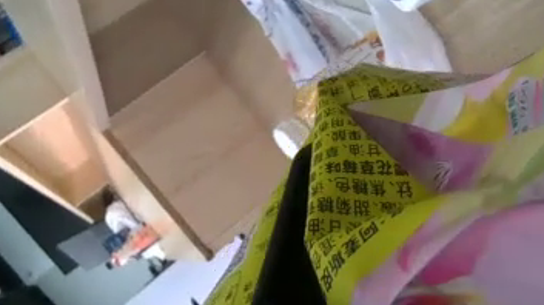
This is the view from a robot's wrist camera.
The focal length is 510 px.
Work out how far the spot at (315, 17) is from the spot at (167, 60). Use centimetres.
42.6 centimetres or so.
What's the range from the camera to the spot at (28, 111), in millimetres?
920 millimetres, roughly.
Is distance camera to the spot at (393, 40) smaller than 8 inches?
No.
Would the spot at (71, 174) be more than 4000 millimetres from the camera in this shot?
No.
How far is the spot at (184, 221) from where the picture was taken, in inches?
Close to 37.7 inches.
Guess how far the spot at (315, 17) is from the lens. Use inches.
Roughly 25.2 inches from the viewpoint.
